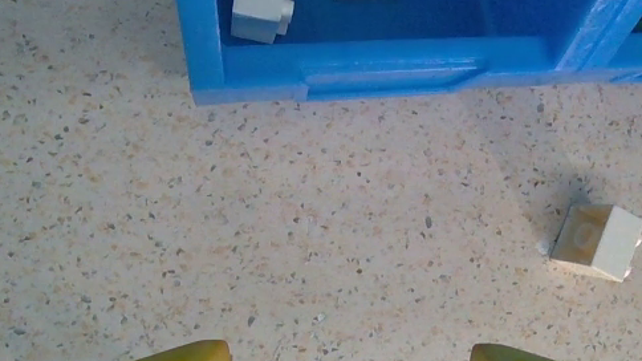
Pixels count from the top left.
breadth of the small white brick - 3.5cm.
